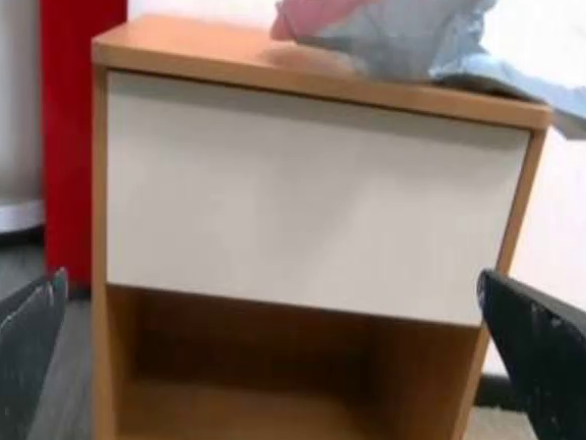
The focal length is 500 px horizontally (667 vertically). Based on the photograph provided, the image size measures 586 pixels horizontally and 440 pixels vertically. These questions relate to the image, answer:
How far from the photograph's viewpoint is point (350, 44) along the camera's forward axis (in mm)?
412

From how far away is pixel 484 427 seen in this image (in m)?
0.887

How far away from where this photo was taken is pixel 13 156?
97.2 cm

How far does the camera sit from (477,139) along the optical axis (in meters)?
0.455

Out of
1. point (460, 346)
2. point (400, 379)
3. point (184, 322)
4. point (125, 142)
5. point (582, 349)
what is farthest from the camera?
point (184, 322)

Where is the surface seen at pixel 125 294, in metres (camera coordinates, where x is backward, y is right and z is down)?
(-0.582, -0.203, 0.068)

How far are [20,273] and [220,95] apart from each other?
80.0cm

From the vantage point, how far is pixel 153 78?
15.81 inches

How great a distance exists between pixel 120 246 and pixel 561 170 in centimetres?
69.6

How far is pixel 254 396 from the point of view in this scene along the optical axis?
722 mm

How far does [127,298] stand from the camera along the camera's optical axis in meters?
0.601

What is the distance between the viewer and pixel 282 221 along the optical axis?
452 mm

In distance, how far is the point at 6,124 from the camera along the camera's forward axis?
0.948m

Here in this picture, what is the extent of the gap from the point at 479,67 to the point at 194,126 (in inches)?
9.72

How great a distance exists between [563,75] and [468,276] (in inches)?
16.57

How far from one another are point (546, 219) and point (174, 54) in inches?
27.12

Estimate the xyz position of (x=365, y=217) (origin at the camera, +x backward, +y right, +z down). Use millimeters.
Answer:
(-463, 64, -1)

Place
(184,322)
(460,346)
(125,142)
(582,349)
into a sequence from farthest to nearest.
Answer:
1. (184,322)
2. (460,346)
3. (125,142)
4. (582,349)

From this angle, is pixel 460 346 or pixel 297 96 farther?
pixel 460 346

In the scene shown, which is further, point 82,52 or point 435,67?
point 82,52

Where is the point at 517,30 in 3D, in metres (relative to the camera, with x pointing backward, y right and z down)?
(-0.767, 0.312, -0.199)

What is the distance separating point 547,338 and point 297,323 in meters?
0.738

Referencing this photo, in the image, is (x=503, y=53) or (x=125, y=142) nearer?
(x=125, y=142)
